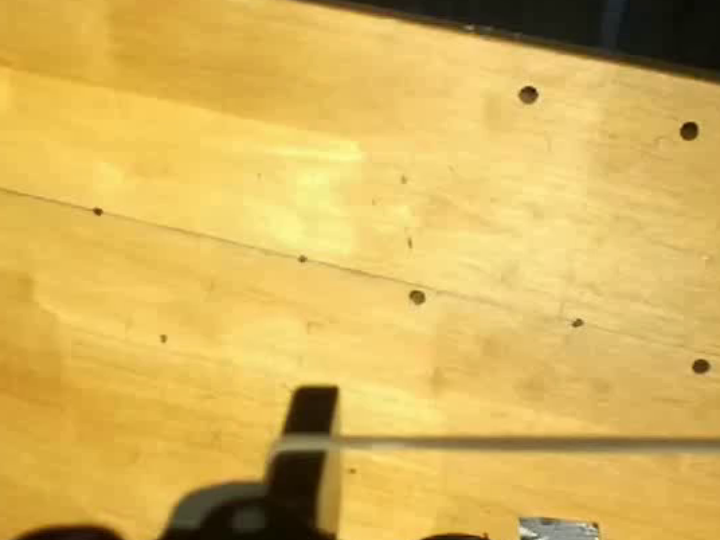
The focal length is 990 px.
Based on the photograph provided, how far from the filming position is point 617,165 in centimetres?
49.2

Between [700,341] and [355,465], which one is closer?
[700,341]

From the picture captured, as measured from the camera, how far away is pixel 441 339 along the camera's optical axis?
0.567 meters

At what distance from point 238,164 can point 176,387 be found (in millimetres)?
168

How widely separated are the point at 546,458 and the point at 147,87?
31.4 centimetres

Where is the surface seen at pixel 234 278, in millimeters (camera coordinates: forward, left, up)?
(592, 74, -5)

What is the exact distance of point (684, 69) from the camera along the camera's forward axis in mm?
472

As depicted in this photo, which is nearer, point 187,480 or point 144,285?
point 144,285

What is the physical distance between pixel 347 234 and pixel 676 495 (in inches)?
9.66

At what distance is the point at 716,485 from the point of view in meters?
0.555

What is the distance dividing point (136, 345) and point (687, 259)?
34.5cm

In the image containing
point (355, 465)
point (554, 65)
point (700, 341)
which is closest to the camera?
point (554, 65)

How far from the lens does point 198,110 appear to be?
21.63 inches

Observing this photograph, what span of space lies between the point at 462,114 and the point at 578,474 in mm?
229

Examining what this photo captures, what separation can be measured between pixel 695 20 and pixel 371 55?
3.198 ft

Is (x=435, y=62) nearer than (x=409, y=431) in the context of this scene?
Yes

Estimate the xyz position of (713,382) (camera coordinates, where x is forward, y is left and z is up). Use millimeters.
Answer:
(527, -194, -61)

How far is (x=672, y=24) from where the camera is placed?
4.416 ft

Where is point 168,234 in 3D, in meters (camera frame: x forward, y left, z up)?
(0.592, 0.113, 0.021)

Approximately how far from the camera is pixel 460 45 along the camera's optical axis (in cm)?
49.0

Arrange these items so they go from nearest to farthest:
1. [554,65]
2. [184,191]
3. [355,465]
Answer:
[554,65] → [184,191] → [355,465]

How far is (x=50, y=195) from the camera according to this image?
23.85 inches

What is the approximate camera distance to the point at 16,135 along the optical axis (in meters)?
0.593
